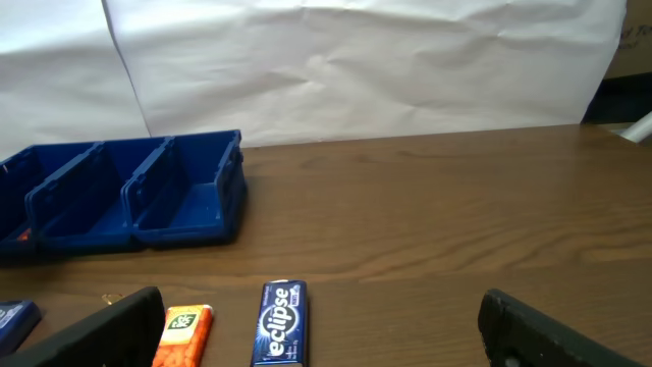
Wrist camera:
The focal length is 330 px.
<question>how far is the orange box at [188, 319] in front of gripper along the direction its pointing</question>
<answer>4.5 inches</answer>
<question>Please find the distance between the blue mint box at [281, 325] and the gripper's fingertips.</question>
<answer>7.1 inches</answer>
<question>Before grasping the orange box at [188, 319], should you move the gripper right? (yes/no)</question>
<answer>No</answer>
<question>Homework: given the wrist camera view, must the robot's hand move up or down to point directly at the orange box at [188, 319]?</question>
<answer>Down</answer>
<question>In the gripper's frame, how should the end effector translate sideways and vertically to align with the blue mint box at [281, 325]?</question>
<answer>Left 1.4 inches / down 5.6 inches</answer>
